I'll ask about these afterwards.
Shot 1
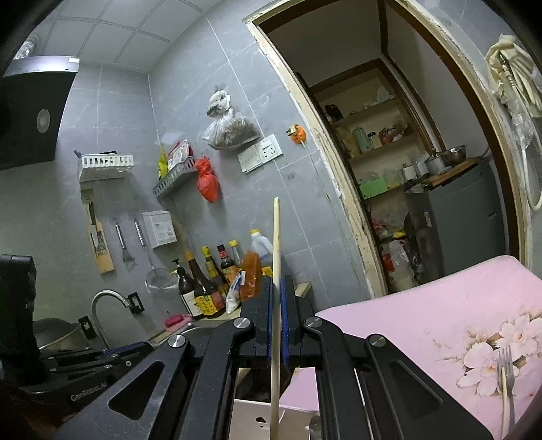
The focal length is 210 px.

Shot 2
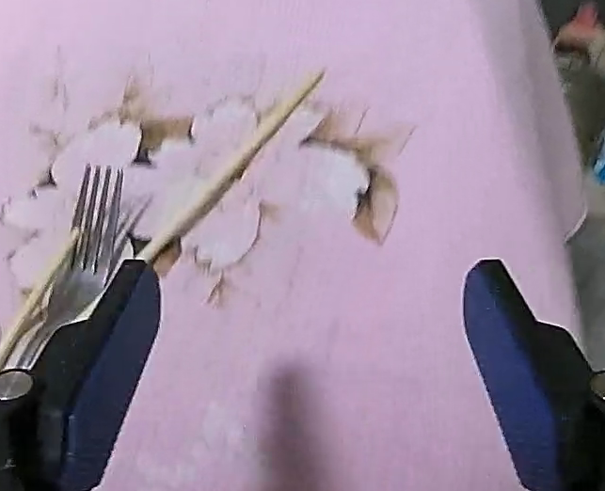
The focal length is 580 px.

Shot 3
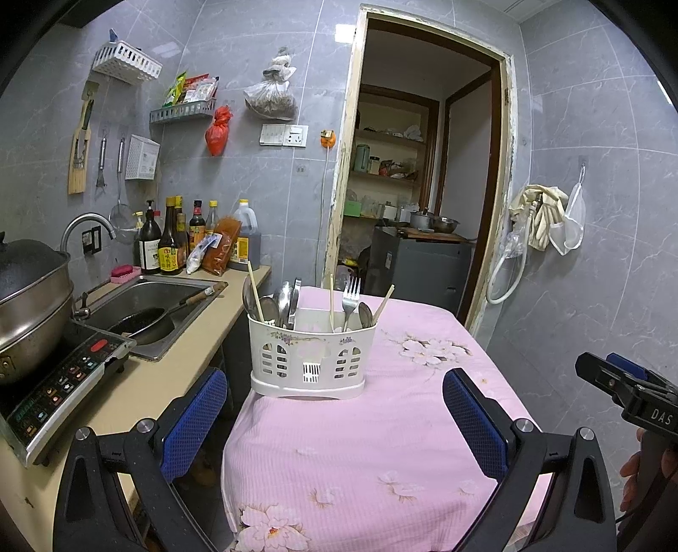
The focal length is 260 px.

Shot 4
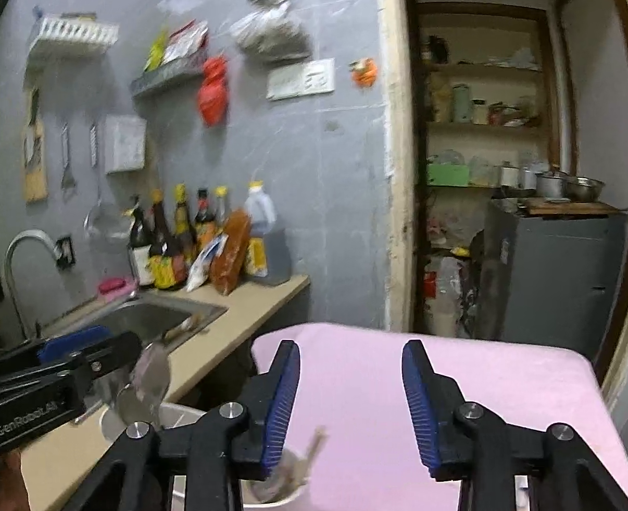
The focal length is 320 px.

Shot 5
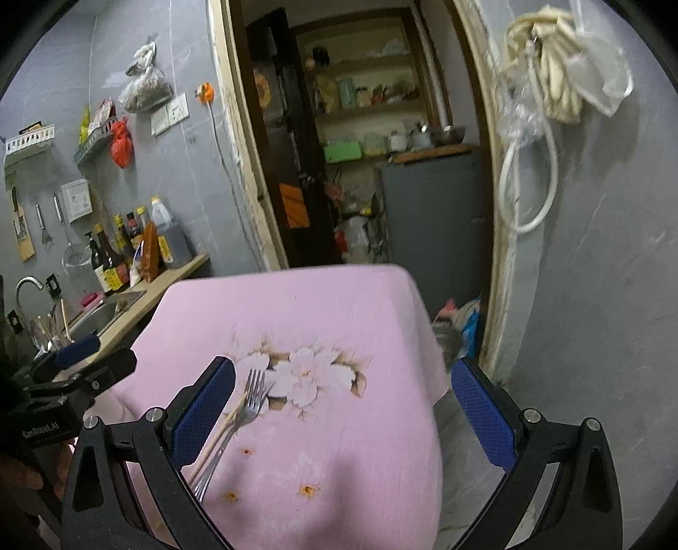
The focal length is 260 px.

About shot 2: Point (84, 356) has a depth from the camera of 8.8 centimetres.
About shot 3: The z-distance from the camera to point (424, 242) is 135.4 centimetres.
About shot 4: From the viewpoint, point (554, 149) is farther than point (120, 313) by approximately 66.8 centimetres.
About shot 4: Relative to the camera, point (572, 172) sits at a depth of 130.8 centimetres.
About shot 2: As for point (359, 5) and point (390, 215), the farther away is point (359, 5).
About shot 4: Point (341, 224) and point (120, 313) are 63.2 centimetres apart.
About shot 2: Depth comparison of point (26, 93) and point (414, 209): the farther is point (26, 93).
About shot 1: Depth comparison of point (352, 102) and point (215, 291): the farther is point (352, 102).
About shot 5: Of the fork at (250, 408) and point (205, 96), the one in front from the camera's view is the fork at (250, 408).
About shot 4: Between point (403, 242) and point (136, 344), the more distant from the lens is point (403, 242).
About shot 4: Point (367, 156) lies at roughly 71.0 centimetres from the camera.
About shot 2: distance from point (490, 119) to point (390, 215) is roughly 5.8 centimetres
